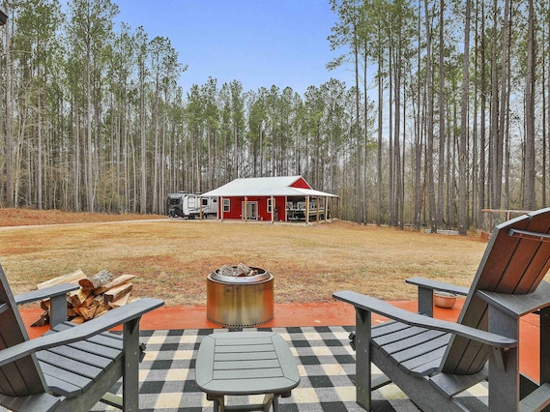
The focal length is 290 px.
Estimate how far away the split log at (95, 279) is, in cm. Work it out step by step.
Edge pixels: (80, 286), (112, 273)
Actual size: about 37.3 cm
Apparent size = sqrt((112 - 80)^2 + (286 - 273)^2) = 35 px
Distance from the camera = focal length * actual size / apparent size = 290 * 37.3 / 35 = 309.1 cm
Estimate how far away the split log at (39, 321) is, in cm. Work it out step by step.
Edge pixels: (47, 311), (31, 327)
Actual size: about 22.1 cm
Apparent size = sqrt((47 - 31)^2 + (327 - 311)^2) = 23 px
Distance from the camera = focal length * actual size / apparent size = 290 * 22.1 / 23 = 278.7 cm
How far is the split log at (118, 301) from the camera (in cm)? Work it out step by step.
Edge pixels: (109, 305), (130, 293)
Actual size: about 28.1 cm
Apparent size = sqrt((130 - 109)^2 + (305 - 293)^2) = 24 px
Distance from the camera = focal length * actual size / apparent size = 290 * 28.1 / 24 = 339.5 cm
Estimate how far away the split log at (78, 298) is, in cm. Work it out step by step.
Edge pixels: (67, 301), (90, 293)
Actual size: about 25.1 cm
Apparent size = sqrt((90 - 67)^2 + (301 - 293)^2) = 24 px
Distance from the camera = focal length * actual size / apparent size = 290 * 25.1 / 24 = 303.3 cm
